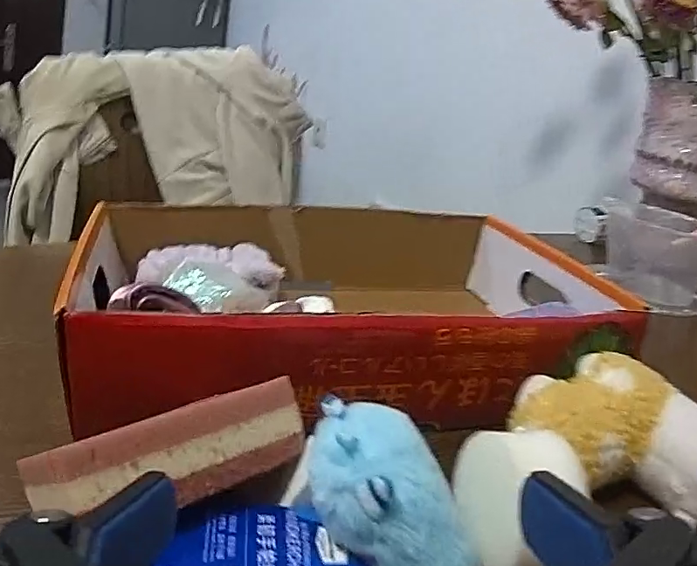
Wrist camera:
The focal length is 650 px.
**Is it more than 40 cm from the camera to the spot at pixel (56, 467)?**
no

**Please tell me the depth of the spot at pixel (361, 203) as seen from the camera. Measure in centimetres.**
Estimated at 176.6 cm.

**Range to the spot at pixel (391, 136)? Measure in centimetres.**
The depth is 160.6 cm.

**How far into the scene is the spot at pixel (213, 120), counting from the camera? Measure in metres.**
Somewhere near 1.130 m.

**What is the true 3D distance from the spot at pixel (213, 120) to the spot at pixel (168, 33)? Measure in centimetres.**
approx 199.3 cm

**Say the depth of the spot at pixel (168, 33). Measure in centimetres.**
About 281.7 cm.

